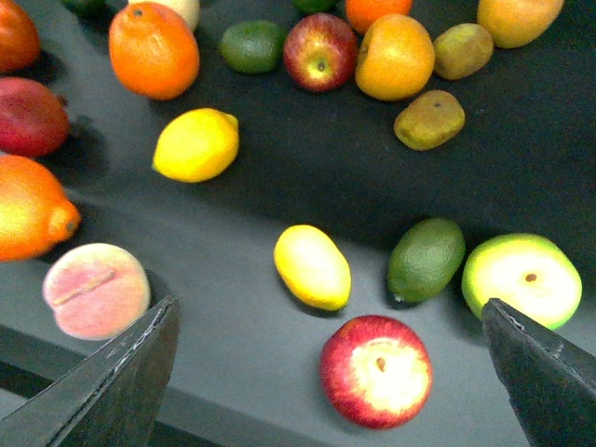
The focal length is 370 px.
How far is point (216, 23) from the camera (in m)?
0.480
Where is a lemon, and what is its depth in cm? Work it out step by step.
Location: (196, 143)
Opposite edges: (160, 136), (237, 155)
Span in the image = √((237 - 160)² + (155 - 136)²) = 79 px
Real span ≈ 7.4 cm
Distance = focal length × real span / span in the image = 370 × 7.4 / 79 = 34.7 cm
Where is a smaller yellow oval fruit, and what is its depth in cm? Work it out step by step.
Location: (312, 266)
Opposite edges: (284, 230), (342, 307)
Span in the image = √((342 - 284)² + (307 - 230)²) = 96 px
Real span ≈ 8.6 cm
Distance = focal length × real span / span in the image = 370 × 8.6 / 96 = 33.1 cm
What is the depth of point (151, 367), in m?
0.082
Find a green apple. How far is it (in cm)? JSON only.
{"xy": [521, 280], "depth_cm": 29.5}
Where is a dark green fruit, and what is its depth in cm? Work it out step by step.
Location: (426, 258)
Opposite edges: (397, 301), (451, 221)
Span in the image = √((451 - 397)² + (301 - 221)²) = 97 px
Real span ≈ 8.7 cm
Distance = focal length × real span / span in the image = 370 × 8.7 / 97 = 33.2 cm
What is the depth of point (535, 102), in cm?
43.9
